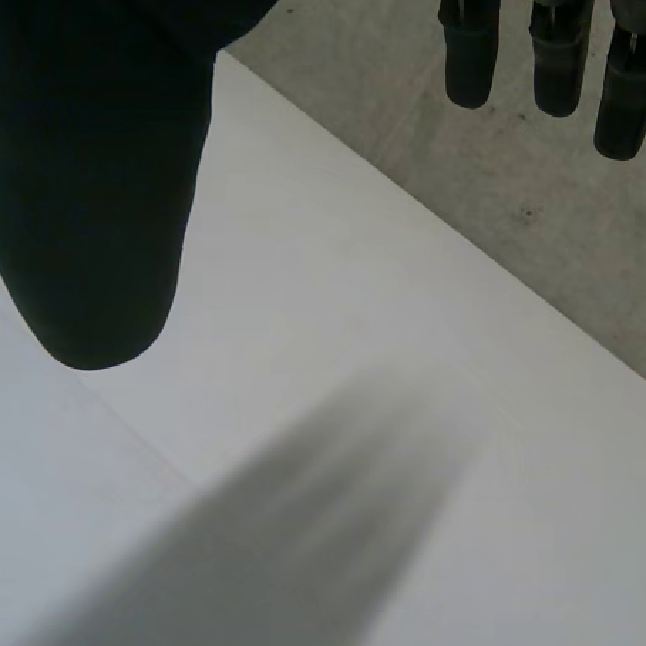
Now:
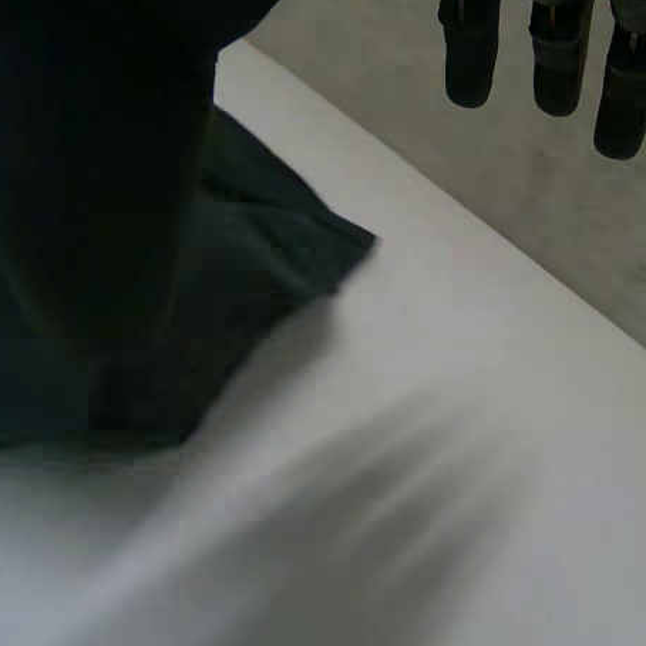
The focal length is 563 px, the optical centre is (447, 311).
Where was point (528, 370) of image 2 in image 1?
[417, 313]
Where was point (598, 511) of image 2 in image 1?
[478, 437]
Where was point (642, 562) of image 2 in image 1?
[515, 478]
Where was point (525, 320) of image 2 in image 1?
[415, 266]
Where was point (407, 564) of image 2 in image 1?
[300, 494]
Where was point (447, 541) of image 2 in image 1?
[337, 472]
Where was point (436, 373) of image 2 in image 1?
[326, 320]
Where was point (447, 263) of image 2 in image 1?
[337, 211]
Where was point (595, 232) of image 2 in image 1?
[482, 179]
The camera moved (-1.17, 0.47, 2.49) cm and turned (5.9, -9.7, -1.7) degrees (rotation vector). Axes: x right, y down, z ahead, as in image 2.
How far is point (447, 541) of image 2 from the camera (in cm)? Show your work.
Same point in image 1: (337, 472)
Lens distortion: small
Without the rotation = (337, 472) rotated by (-5.9, 9.7, 1.7) degrees = (426, 531)
Disparity in x = 426 - 447 = -21 px
Pixels from centre = 426 - 447 = -21 px
Depth = (focal length × move right - pixels from centre × move ahead) / disparity = (563 × (-1.17) - (-21) × 2.49) / (-21) = (-658.71 - (-52.29)) / (-21) = -606.42 / (-21) = 28.9 cm
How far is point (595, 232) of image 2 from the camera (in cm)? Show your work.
Same point in image 1: (482, 179)
Lens distortion: small
Without the rotation = (482, 179) rotated by (-5.9, 9.7, 1.7) degrees = (581, 239)
Disparity in x = 581 - 595 = -14 px
Pixels from centre = 581 - 447 = 134 px
Depth = (focal length × move right - pixels from centre × move ahead) / disparity = (563 × (-1.17) - 134 × 2.49) / (-14) = (-658.71 - 333.66) / (-14) = -992.37 / (-14) = 70.9 cm
